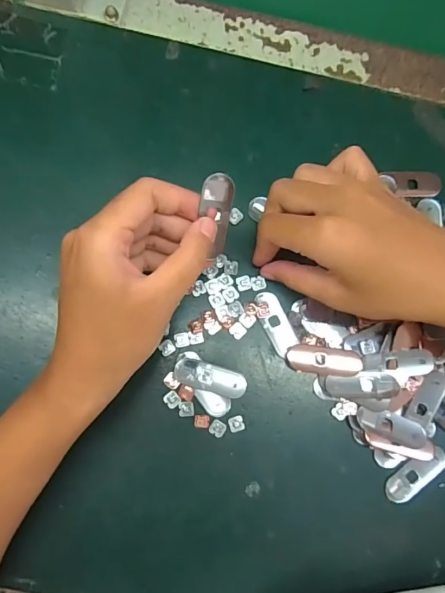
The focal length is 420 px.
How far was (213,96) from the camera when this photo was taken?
321 millimetres

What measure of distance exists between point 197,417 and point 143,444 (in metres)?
0.040

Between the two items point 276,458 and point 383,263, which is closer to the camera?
point 383,263

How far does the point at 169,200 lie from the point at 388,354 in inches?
7.25

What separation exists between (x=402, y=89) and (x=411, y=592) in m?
0.355

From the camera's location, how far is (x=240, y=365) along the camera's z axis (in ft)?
0.954

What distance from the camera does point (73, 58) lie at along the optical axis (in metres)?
0.320

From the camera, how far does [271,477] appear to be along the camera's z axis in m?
0.280

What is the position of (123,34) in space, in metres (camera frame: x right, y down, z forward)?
(-0.076, -0.197, 0.329)

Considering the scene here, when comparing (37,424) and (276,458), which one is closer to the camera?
(37,424)

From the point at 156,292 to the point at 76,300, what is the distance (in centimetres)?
4.0

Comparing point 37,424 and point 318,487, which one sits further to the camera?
point 318,487

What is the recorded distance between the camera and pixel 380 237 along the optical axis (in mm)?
225

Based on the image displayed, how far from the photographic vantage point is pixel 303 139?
12.76 inches

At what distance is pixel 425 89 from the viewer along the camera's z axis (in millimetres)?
344

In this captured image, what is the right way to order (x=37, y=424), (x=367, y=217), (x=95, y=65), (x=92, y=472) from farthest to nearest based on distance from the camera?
1. (x=95, y=65)
2. (x=92, y=472)
3. (x=367, y=217)
4. (x=37, y=424)

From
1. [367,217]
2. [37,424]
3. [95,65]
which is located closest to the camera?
[37,424]

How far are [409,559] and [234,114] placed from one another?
336 mm

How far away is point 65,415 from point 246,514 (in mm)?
145

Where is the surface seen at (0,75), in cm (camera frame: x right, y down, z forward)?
(-16.3, -16.1, 31.3)

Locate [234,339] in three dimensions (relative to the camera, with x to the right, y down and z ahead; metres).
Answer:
(0.008, 0.031, 0.292)

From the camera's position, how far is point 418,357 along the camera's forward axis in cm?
29.5

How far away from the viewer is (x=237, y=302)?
296 millimetres
